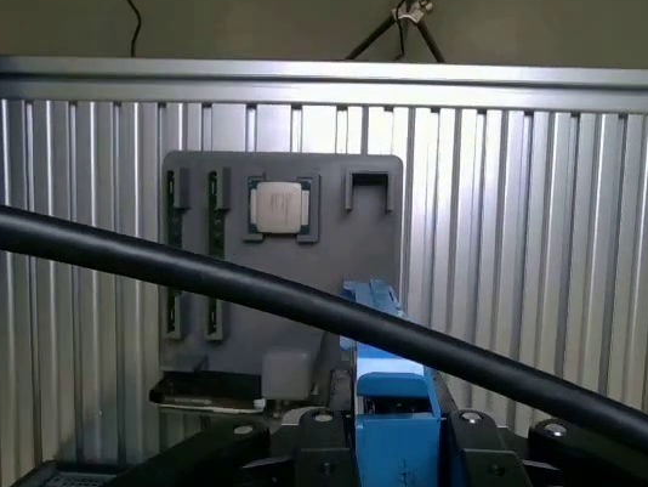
The surface at (x=117, y=403) is at a depth of 44.5 cm.
The surface at (x=322, y=159) is at a depth of 41.2 cm.
The surface at (x=416, y=22) is at a depth of 85.4 cm.
